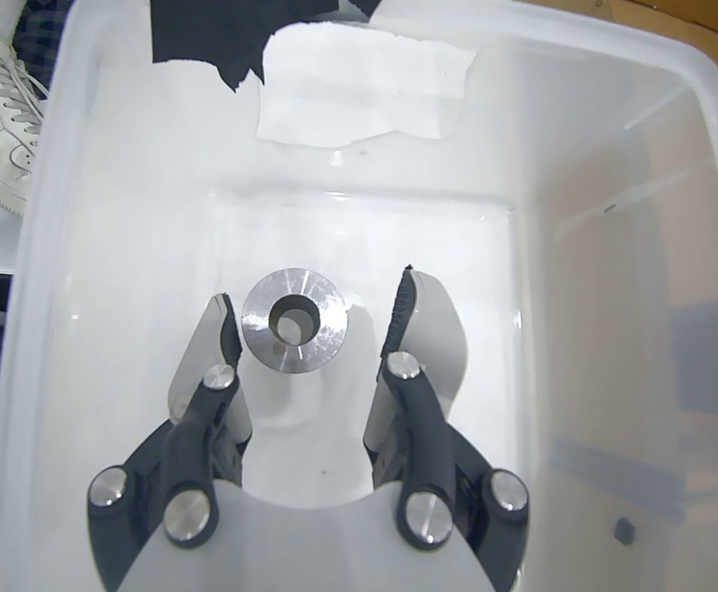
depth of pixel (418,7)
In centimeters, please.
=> Approximately 8.4 centimeters
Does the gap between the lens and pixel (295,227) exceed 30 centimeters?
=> No
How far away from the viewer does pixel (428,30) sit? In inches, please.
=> Approximately 3.5 inches
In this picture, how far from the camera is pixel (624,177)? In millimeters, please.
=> Approximately 130 millimeters
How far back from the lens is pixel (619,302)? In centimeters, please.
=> Approximately 13.1 centimeters
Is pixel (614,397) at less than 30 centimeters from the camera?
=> Yes
